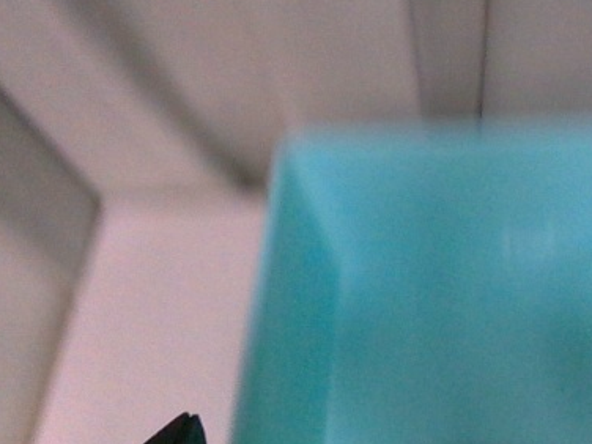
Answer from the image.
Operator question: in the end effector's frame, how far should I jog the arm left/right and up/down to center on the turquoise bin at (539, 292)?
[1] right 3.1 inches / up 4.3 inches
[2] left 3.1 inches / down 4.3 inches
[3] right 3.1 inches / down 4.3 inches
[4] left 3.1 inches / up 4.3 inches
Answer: [3] right 3.1 inches / down 4.3 inches
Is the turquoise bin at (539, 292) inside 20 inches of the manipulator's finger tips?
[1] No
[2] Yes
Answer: [2] Yes
